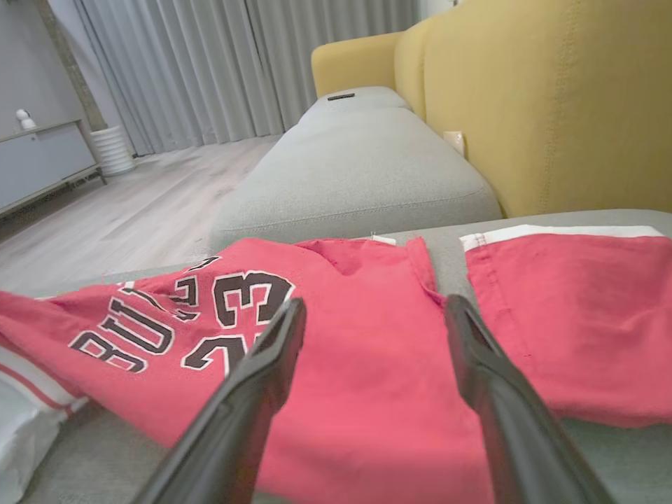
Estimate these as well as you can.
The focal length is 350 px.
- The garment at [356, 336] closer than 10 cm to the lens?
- nope
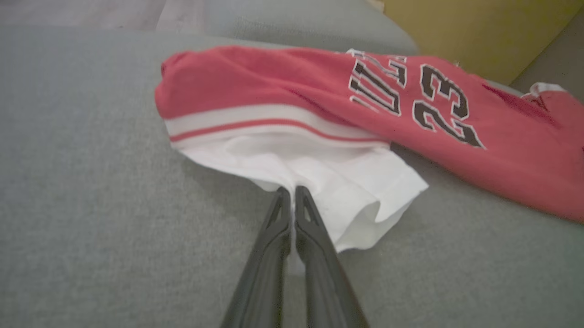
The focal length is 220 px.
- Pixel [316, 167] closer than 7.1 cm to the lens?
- nope
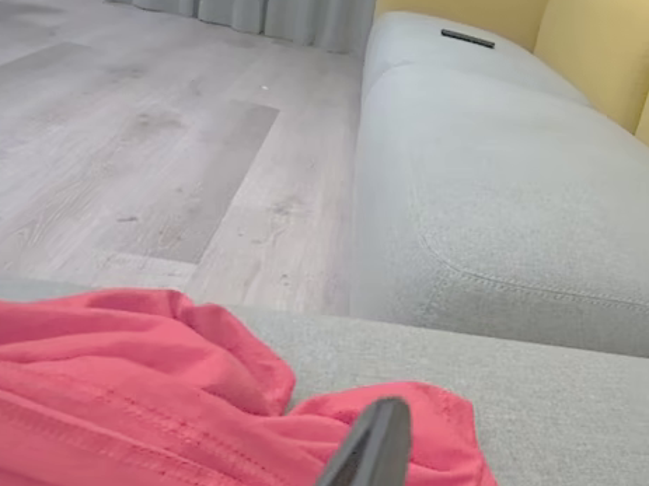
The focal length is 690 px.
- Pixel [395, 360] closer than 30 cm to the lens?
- nope
